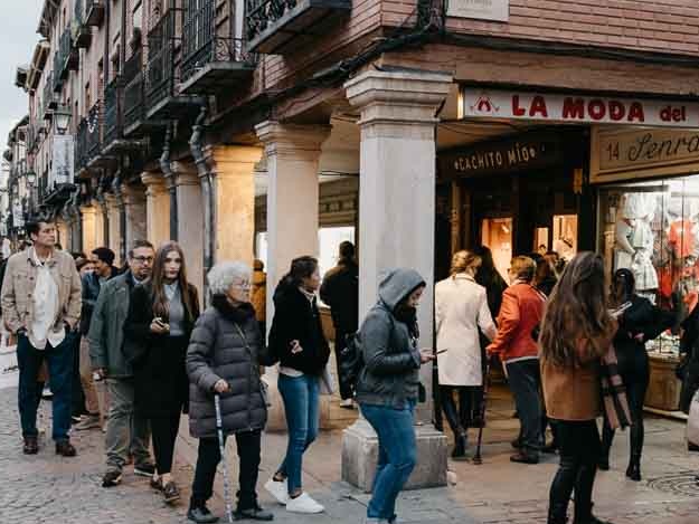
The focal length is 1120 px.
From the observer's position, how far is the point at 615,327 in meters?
6.46

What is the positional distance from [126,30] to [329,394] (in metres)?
13.7

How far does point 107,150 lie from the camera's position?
22.5 m

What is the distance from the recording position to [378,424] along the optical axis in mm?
6839

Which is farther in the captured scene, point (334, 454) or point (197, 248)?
point (197, 248)

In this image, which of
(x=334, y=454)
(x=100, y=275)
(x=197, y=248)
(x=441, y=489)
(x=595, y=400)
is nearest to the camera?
(x=595, y=400)

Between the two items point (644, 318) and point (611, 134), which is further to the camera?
point (611, 134)

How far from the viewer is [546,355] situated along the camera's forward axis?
6.43 m

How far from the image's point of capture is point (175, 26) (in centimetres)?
1654

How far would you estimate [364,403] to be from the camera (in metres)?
6.93

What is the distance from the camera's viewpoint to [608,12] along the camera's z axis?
9.10 metres

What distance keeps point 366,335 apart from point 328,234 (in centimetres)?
1514

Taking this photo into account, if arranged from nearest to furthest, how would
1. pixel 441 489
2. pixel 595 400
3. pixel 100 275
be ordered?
pixel 595 400 → pixel 441 489 → pixel 100 275

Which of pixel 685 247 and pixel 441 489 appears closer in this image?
pixel 441 489

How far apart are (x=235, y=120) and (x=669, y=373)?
5.92 m

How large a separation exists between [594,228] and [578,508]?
6727 millimetres

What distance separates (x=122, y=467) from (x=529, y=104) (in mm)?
4326

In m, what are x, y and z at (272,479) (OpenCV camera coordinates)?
(-0.56, 1.61, 8.34)

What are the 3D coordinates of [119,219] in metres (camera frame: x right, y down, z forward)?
(-5.05, -0.93, 25.58)

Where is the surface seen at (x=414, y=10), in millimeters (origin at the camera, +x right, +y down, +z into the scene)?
(508, -1936, 8672)

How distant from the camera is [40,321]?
1004 cm

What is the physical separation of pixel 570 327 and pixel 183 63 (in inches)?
394

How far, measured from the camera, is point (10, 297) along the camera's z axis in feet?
34.6
